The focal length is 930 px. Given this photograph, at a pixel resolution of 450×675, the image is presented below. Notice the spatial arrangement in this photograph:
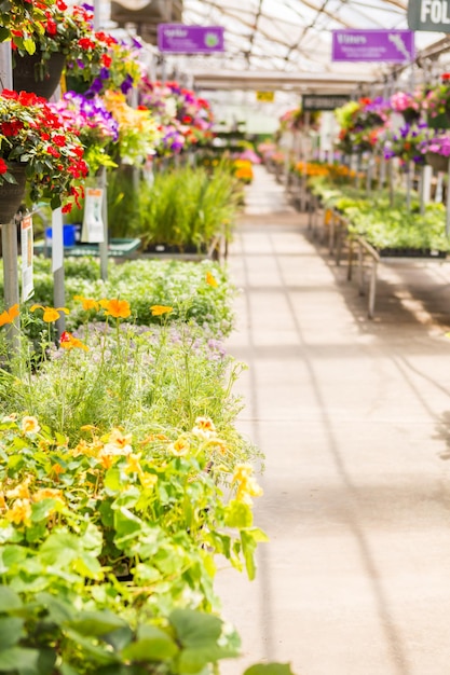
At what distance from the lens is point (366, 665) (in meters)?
2.53

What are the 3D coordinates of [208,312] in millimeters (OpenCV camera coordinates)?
(-78, -123, 4492)

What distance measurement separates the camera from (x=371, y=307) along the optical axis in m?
7.50

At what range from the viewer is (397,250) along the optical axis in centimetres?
722

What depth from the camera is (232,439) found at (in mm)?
3150

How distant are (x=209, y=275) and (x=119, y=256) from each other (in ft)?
9.10

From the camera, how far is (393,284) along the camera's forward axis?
30.7ft

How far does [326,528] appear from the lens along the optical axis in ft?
11.5

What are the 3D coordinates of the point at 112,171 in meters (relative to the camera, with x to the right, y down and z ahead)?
(-0.85, -1.25, 7.01)

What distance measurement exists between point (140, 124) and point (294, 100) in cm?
3098

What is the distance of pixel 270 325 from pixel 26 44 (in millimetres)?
4776

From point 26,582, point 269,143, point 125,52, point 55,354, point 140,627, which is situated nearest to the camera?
point 140,627

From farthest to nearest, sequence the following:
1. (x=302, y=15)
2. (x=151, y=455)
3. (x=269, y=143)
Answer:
(x=269, y=143) > (x=302, y=15) > (x=151, y=455)

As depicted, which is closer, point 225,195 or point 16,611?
point 16,611

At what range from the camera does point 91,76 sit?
4184mm

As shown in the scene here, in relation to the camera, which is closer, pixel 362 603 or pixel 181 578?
pixel 181 578

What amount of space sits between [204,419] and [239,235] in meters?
11.8

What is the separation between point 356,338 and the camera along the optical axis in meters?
6.90

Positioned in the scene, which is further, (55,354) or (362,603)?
(55,354)

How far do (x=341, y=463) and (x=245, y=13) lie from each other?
52.4ft

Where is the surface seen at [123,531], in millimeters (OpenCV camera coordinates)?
(-209, 400, 1918)

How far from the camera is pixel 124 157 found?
533 centimetres

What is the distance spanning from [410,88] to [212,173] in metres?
7.80
